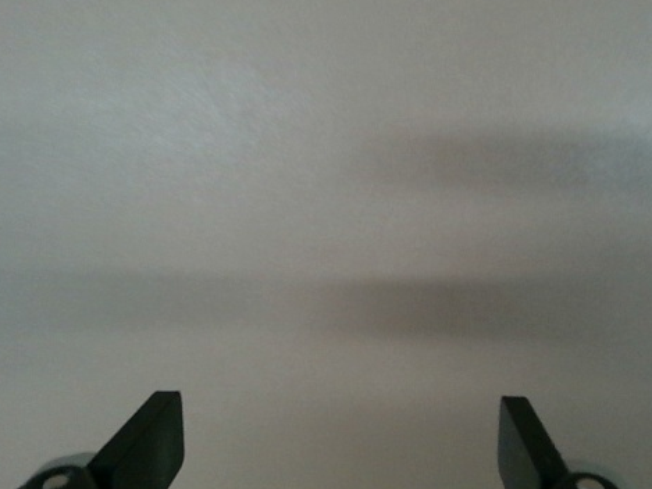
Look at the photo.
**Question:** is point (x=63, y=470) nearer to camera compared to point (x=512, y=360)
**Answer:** Yep

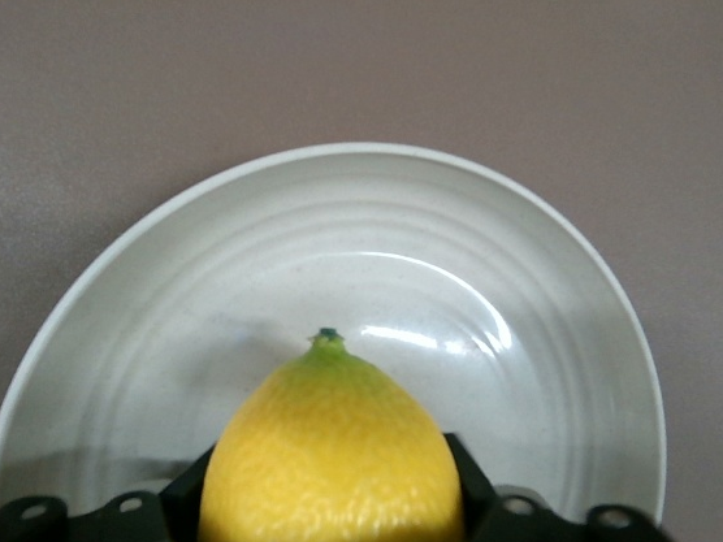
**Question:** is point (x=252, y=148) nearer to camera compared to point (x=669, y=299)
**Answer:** Yep

